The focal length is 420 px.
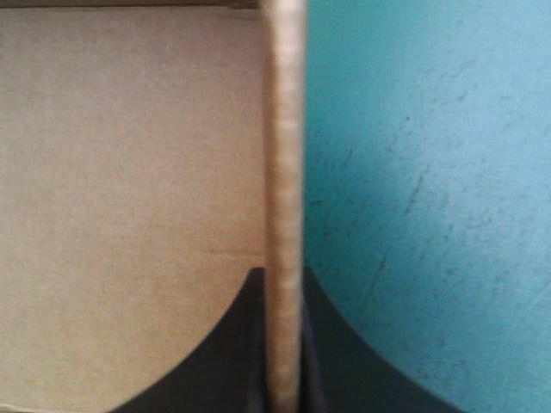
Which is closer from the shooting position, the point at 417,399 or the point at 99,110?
the point at 417,399

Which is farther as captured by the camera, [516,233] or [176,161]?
[516,233]

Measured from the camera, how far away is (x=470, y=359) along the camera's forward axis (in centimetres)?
23.8

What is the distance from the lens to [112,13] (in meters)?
0.158

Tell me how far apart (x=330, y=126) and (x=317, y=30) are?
0.073m

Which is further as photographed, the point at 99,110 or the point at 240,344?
the point at 99,110

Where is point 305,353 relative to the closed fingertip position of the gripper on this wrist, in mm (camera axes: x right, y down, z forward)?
(4, -1, -43)

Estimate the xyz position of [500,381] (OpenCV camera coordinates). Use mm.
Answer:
(122, 105, 231)

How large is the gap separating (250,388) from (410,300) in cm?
21.0

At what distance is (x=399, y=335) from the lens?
9.98 inches

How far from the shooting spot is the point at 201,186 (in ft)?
0.540

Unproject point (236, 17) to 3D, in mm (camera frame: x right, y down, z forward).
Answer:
(-14, -61, 154)

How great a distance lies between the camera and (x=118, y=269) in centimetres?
17.6

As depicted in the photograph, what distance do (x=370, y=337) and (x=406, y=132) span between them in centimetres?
12.9

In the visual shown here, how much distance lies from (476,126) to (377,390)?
230 mm

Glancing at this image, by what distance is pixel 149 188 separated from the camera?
16.8 centimetres

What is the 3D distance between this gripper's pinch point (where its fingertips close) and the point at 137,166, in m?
0.081

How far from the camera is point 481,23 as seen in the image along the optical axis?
266mm

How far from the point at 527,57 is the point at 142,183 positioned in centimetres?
23.2

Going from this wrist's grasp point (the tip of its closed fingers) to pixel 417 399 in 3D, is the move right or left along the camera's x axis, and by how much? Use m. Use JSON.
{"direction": "right", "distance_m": 0.019}

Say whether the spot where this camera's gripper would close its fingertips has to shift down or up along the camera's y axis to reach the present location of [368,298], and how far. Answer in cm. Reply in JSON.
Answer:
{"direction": "down", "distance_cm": 3.7}

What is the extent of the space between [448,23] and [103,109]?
8.67 inches

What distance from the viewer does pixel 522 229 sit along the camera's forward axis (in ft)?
0.787

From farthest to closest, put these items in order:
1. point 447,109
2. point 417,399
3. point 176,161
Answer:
point 447,109
point 176,161
point 417,399

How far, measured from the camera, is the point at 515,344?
0.761ft

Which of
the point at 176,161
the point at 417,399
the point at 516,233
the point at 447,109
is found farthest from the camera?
the point at 447,109

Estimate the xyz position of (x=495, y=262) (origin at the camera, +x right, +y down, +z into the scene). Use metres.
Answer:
(0.124, 0.043, 0.242)
